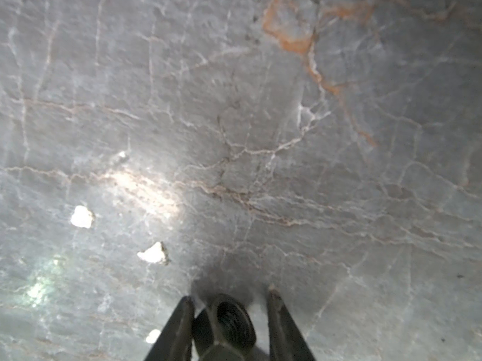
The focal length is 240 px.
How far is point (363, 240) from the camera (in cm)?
8.5
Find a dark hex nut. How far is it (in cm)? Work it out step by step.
Location: (223, 331)
Endpoints: (201, 360), (246, 311)
Size in the image = √((246 − 201)² + (360 − 311)²) = 67 px
Actual size ≈ 2.3 cm
Depth = focal length × actual size / size in the image = 240 × 2.3 / 67 = 8.2 cm
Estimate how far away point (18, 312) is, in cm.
10.5
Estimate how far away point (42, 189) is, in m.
0.087
